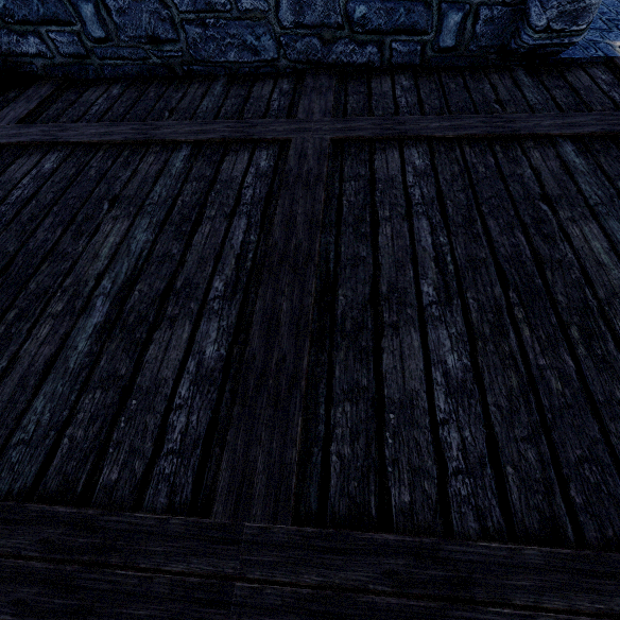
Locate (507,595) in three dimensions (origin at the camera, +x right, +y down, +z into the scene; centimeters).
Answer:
(64, 92, 110)

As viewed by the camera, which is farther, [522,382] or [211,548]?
[522,382]

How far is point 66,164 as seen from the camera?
2844 mm

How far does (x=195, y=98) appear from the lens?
3376 mm

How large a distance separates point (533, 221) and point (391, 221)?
0.88m

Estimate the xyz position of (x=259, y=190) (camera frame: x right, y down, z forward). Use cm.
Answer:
(-36, -87, 245)

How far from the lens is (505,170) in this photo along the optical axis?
93.7 inches

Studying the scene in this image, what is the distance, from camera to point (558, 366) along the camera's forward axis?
60.8 inches

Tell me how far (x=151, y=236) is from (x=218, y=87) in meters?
2.18

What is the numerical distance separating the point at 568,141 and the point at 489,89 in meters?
0.98

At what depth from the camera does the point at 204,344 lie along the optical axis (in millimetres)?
1761

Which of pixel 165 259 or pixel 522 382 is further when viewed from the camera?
pixel 165 259

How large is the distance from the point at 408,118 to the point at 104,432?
10.0ft

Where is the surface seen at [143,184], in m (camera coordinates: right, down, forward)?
(-1.26, -0.96, 2.60)

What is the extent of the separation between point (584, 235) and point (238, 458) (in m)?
2.27

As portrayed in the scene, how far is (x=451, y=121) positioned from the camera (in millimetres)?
2738

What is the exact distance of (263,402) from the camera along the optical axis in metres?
1.53

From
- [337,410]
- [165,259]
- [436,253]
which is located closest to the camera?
[337,410]

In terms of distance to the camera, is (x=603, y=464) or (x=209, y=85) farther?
(x=209, y=85)

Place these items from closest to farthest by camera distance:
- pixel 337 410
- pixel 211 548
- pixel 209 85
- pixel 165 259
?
pixel 211 548, pixel 337 410, pixel 165 259, pixel 209 85

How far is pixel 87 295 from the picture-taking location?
2016mm

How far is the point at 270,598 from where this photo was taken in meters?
1.15

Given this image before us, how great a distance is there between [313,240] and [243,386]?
3.23ft
